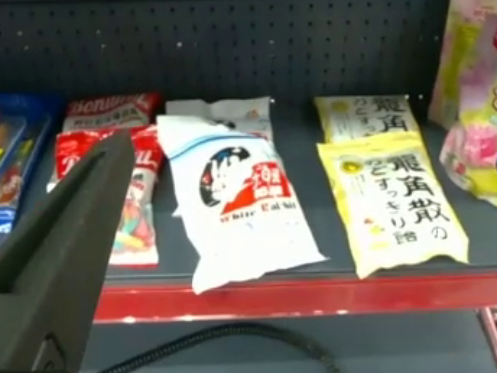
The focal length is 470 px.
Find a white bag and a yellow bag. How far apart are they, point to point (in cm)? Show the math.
White bag: at (241, 193), depth ~ 47.8 cm
Yellow bag: at (392, 198), depth ~ 50.7 cm
Difference in the image plane ~ 15.8 cm
Depth difference = 50.7 - 47.8 = 2.9 cm
Distance = sqrt(difference in the image plane**2 + depth difference**2) = sqrt(15.8**2 + 2.9**2) = 16.1 cm
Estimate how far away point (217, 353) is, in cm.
77.5
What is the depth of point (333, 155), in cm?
55.6
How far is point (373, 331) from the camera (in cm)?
80.1
